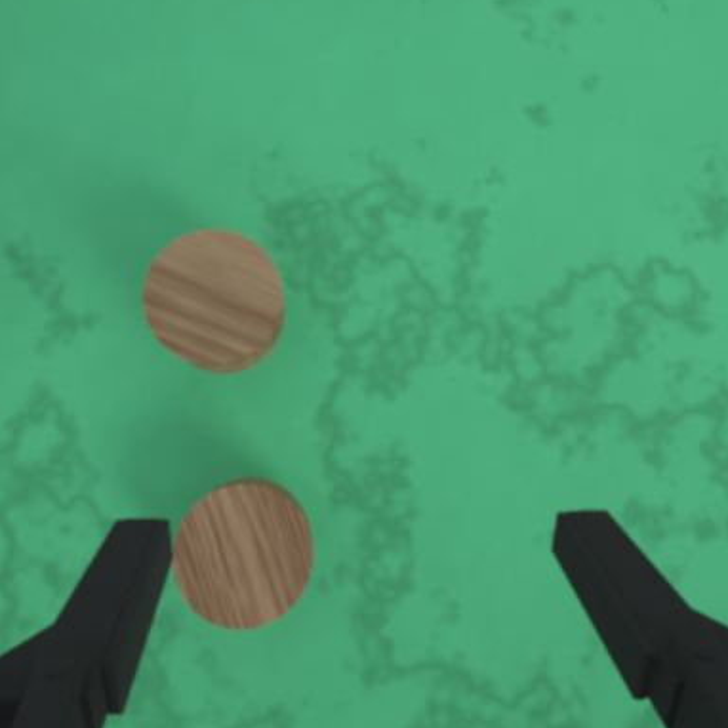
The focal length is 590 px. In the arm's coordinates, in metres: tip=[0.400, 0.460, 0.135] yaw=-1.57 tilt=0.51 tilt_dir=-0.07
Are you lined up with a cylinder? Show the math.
Cylinder: pixel (242, 553)
Where the gripper would land: (342, 500)
Gap right in the image: about -0.029 m
Gap up in the image: about -0.011 m
Image right, in the arm's axes = (cos(yaw), sin(yaw)) = (cos(-1.57), sin(-1.57)) = (0.001, -1.000)
Image up, in the arm's axes = (-sin(yaw), cos(yaw)) = (1.000, 0.001)
Move = gap right * image right + gap up * image up = -0.029 * (0.001, -1.000) + (-0.011) * (1.000, 0.001) = (-0.011, 0.029) m
Target = tip + move = (0.400, 0.460) + (-0.011, 0.029) = (0.389, 0.489) m
Length of the move = sqrt((-0.011)^2 + 0.029^2) = 0.031 m
Lined up (within 0.02 m)? 0.031 >= 0.02, so no
